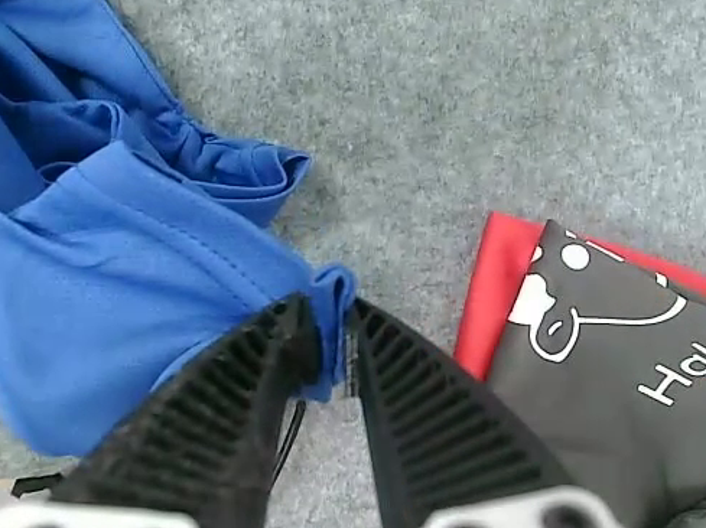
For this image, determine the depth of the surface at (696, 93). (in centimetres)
Approximately 29.0 centimetres.
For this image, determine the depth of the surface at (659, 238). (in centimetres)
Approximately 30.0 centimetres.
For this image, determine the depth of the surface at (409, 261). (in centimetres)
Approximately 27.3 centimetres.
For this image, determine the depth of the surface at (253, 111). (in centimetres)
Approximately 24.7 centimetres.
